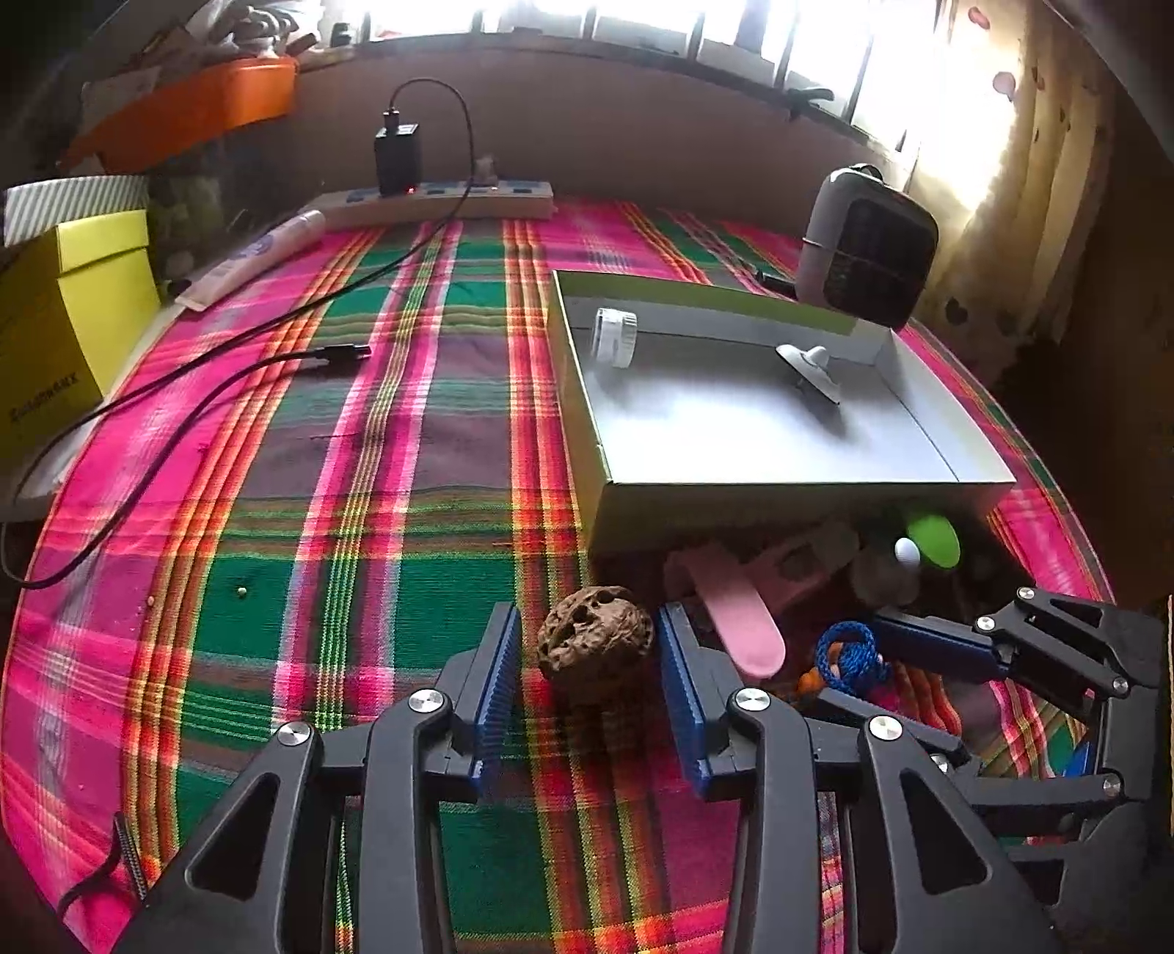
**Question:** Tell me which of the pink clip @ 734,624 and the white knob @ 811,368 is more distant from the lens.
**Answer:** The white knob

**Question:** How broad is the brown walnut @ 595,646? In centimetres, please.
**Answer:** Around 3.0 centimetres

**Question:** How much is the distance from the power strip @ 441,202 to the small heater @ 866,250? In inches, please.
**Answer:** Around 14.5 inches

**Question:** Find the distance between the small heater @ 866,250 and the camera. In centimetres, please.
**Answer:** Around 26.1 centimetres

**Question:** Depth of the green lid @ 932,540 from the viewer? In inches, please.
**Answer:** Around 5.3 inches

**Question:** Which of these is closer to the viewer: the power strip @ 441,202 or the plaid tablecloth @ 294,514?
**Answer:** The plaid tablecloth

